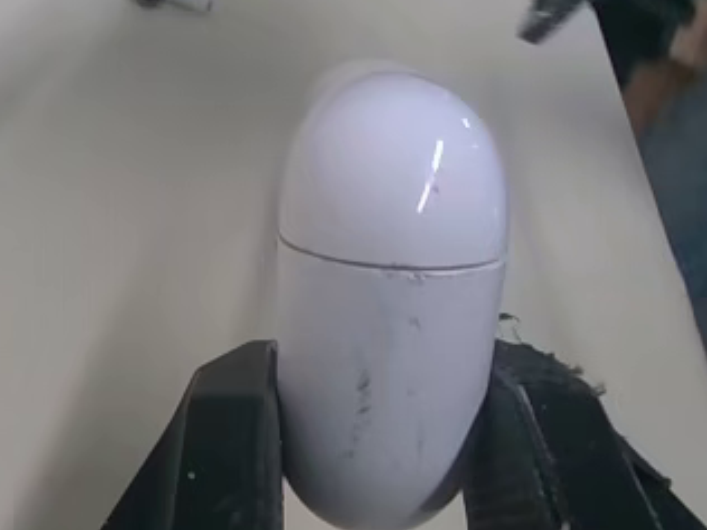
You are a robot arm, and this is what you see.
From the camera, how far is the spot at pixel (312, 452)? In millimetres, please. Leave out the unit.
Answer: 79
What's the camera depth reading for the case at (390, 298)? In millimetres, please. Leave out the unit.
Answer: 73
Need depth of the spot at pixel (585, 112) from the camera. In millimetres, please. Leave out the unit.
Answer: 418
Can you tell how far the spot at pixel (392, 349) is from the camera? In millimetres, please. Leave out the unit.
Answer: 74
Of the spot at pixel (618, 137) and the spot at pixel (7, 153), which is a longer way from the camera?
Answer: spot at pixel (618, 137)
Find the distance between the spot at pixel (119, 213) and the camera. In millimetres, please. Leave out the unit.
Answer: 200
What is the depth value of the spot at pixel (607, 311)? In millimetres, please. Leave out the unit.
Answer: 267
